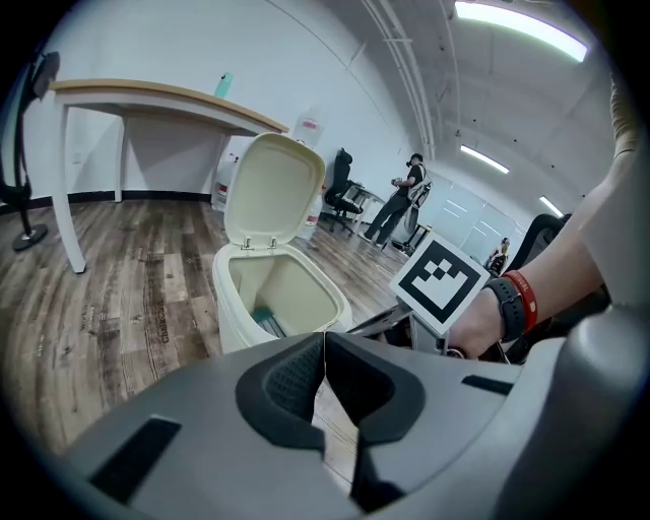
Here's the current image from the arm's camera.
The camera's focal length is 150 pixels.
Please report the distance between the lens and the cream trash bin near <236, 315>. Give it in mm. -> 209 mm.
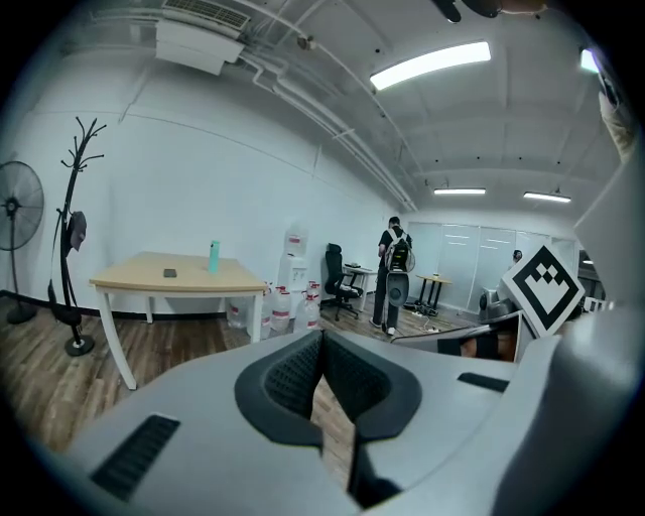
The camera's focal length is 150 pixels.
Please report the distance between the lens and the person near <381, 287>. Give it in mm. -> 2575 mm.
